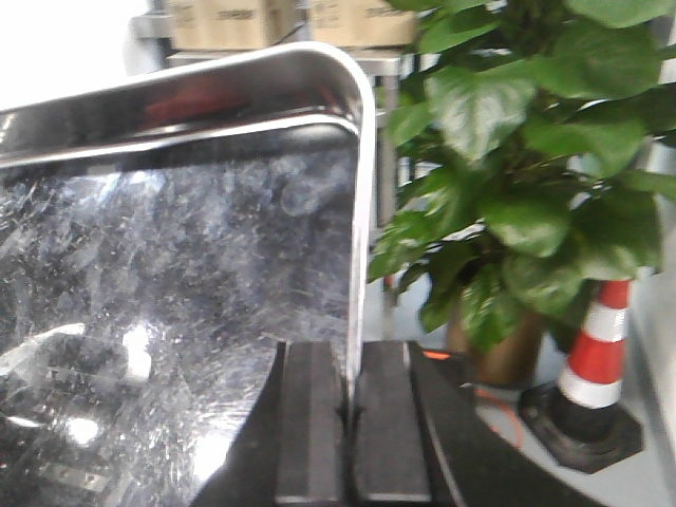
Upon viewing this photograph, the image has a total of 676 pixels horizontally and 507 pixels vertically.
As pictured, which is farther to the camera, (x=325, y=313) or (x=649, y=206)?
(x=649, y=206)

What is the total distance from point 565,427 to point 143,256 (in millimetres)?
1394

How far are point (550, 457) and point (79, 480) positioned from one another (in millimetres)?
1379

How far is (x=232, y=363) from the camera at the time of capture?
17.3cm

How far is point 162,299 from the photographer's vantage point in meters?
0.190

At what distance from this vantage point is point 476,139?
78.1cm

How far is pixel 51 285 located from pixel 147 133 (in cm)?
7.7

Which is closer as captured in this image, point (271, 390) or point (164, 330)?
point (271, 390)

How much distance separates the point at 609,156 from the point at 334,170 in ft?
2.502

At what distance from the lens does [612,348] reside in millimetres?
1207

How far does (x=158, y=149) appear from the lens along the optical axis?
21.3 cm

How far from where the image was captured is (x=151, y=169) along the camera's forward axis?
8.15 inches

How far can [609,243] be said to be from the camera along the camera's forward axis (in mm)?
930

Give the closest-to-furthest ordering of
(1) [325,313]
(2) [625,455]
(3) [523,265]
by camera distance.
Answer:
1. (1) [325,313]
2. (3) [523,265]
3. (2) [625,455]

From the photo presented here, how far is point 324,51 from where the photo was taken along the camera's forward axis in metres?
0.162

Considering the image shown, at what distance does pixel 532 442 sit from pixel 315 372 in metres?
1.451

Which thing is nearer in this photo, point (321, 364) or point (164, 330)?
point (321, 364)

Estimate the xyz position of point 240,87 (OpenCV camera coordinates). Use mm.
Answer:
(-36, -56, 193)

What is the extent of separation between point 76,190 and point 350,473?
0.182 m

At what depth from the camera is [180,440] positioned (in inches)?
7.18

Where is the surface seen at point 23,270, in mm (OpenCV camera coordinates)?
(-143, 15, 239)

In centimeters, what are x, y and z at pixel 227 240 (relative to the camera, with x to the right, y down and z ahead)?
(-4.0, 0.1, 18.8)

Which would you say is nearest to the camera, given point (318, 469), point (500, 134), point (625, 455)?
point (318, 469)
